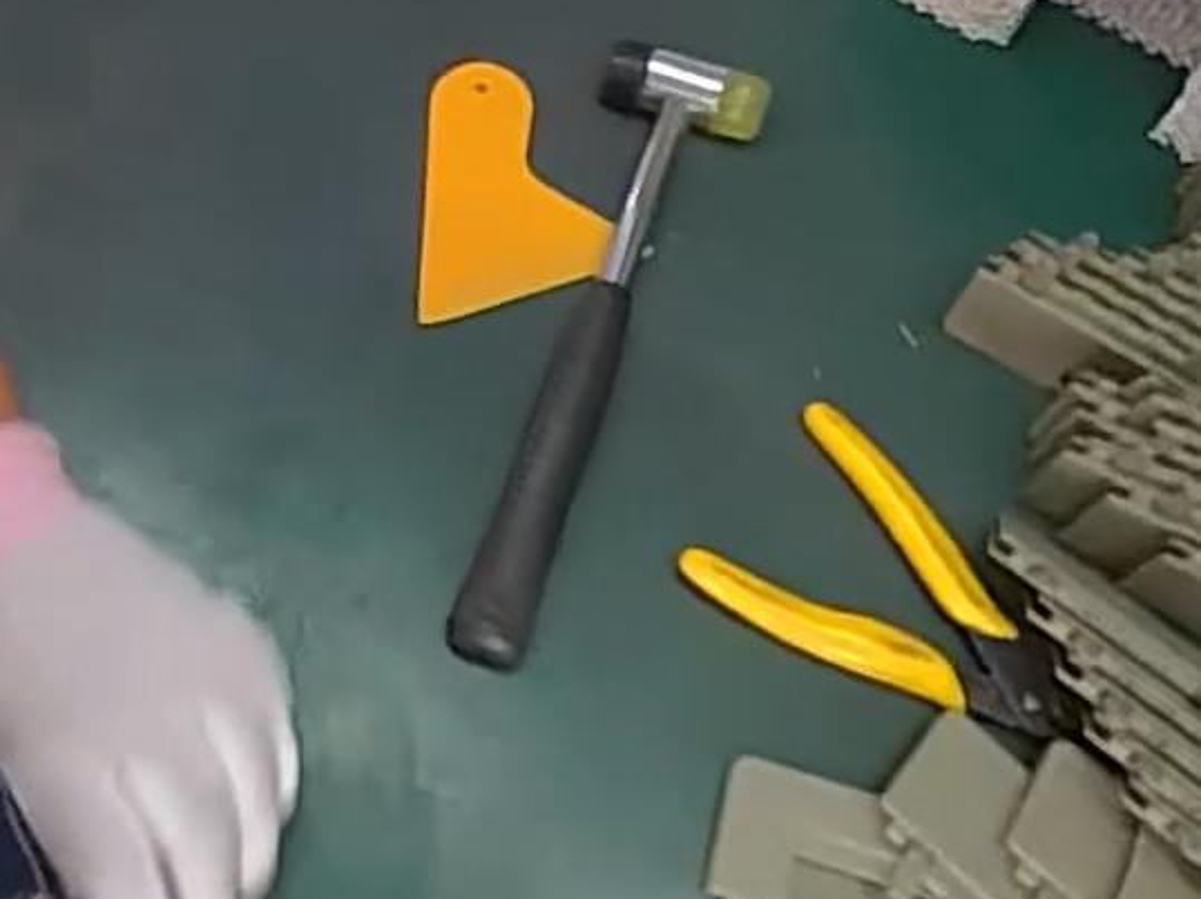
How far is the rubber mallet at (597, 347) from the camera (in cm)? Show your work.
Edges: (688, 56), (510, 672)
True size ≈ 21.8 cm
Apparent size = √((688 - 510)² + (672 - 56)²) = 641 px
Focal length ≈ 1460 px
Depth = focal length × true size / apparent size = 1460 × 21.8 / 641 = 49.7 cm
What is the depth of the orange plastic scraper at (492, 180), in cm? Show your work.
Edges: (478, 61), (478, 315)
True size ≈ 9.2 cm
Apparent size = 315 - 61 = 254 px
Depth = focal length × true size / apparent size = 1460 × 9.2 / 254 = 52.9 cm
